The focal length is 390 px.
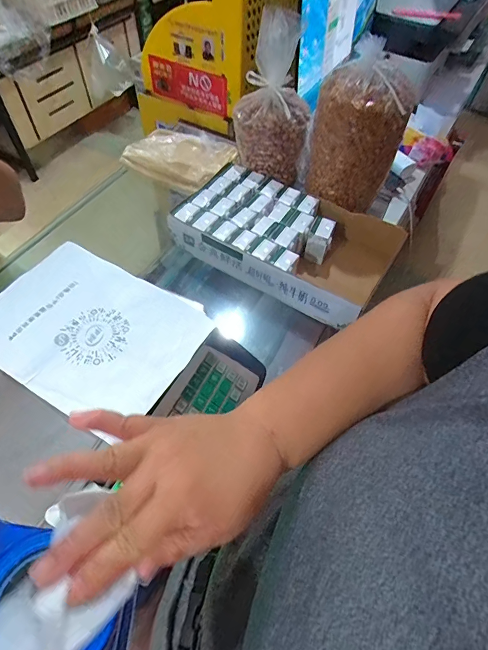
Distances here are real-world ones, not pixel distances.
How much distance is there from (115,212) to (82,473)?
838 mm

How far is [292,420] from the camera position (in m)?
0.302

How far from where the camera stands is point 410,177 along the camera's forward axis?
1.233 metres

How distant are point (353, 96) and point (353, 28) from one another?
486 millimetres

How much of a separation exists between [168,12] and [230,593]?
3.690 feet

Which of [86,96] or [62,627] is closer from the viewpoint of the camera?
[62,627]

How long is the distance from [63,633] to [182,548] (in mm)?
72

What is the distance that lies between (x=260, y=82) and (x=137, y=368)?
58.7 centimetres

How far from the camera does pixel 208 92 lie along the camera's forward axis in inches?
39.44

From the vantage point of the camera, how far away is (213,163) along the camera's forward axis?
85.5 centimetres

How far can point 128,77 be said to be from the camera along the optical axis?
231.2cm

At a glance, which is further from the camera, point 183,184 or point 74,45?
point 74,45

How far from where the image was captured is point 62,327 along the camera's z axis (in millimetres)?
512

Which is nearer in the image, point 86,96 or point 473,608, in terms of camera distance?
point 473,608

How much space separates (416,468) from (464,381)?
0.065 m

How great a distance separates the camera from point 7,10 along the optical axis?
1807mm

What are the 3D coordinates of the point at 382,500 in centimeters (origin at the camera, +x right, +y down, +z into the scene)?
(7.9, 10.0, 22.0)

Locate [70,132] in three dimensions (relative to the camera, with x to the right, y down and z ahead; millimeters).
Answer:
(-1050, -1165, 2333)

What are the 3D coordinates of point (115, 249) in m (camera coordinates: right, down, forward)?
(-0.346, -0.201, 1.032)

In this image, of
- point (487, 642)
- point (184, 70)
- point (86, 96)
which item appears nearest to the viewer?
point (487, 642)

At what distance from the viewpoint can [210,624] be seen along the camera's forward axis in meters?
0.292

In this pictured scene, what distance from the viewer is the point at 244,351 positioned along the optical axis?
1.905 feet

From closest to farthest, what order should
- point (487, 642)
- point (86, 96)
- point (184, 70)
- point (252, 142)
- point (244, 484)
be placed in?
point (487, 642), point (244, 484), point (252, 142), point (184, 70), point (86, 96)
